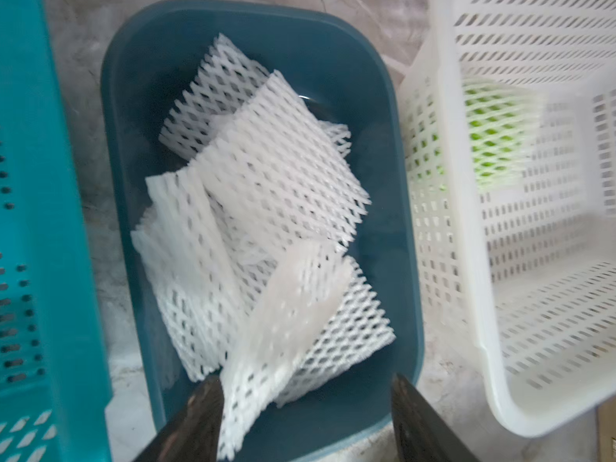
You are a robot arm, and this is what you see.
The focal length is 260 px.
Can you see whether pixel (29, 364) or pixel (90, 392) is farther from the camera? pixel (29, 364)
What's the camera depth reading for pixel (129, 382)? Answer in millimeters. 178 millimetres
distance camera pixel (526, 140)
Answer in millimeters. 182 millimetres
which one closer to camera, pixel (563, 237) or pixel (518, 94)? pixel (518, 94)
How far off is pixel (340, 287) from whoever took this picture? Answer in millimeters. 157 millimetres
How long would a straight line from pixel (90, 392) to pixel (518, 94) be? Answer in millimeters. 268 millimetres
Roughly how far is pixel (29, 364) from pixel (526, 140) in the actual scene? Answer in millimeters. 353 millimetres
